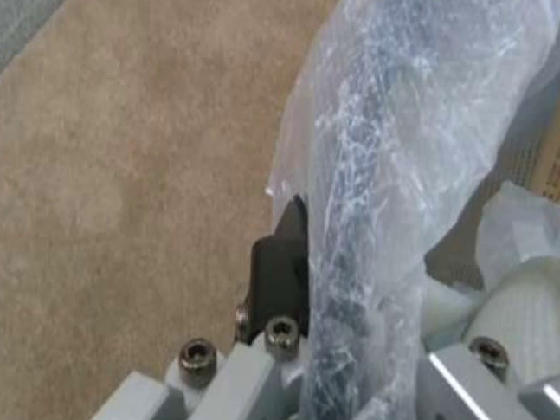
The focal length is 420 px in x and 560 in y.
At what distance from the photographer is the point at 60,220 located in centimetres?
49.8

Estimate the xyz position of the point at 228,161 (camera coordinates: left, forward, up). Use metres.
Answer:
(0.069, 0.571, 0.048)

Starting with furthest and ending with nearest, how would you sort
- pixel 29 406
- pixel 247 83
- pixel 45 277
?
1. pixel 247 83
2. pixel 45 277
3. pixel 29 406

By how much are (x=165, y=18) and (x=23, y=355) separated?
449 mm

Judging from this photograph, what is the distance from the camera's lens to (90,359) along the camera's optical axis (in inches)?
16.68

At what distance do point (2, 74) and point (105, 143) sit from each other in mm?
186

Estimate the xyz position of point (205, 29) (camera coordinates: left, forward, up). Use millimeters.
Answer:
(120, 698, 220)

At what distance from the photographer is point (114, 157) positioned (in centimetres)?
55.2

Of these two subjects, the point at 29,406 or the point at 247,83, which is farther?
the point at 247,83

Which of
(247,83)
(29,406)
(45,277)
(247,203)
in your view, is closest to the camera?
(29,406)

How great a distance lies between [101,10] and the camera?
0.69m

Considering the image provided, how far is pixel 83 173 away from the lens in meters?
0.53

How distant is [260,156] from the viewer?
58.1cm

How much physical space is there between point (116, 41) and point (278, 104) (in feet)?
0.86

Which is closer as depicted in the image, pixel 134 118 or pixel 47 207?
pixel 47 207

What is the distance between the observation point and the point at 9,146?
0.54 m

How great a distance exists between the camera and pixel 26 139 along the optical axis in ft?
1.80

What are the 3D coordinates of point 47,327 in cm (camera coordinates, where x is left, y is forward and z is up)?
(24.2, 43.5, -9.2)

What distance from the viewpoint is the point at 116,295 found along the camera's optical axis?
0.46 m

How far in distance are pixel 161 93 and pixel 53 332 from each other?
29.4 centimetres

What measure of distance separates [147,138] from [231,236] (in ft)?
0.54

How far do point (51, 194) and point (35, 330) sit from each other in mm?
137

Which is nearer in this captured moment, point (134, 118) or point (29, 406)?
point (29, 406)
